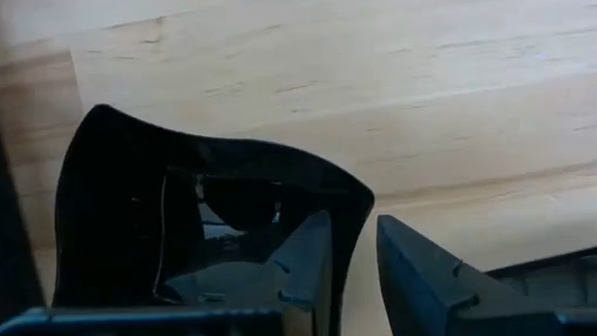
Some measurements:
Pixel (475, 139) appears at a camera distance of 13cm.
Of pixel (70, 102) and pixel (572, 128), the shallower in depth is pixel (572, 128).
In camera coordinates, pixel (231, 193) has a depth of 14cm.
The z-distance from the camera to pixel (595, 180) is 13cm.
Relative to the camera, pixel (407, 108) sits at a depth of 13cm.
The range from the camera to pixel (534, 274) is 13cm.
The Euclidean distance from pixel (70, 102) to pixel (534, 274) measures 18cm.
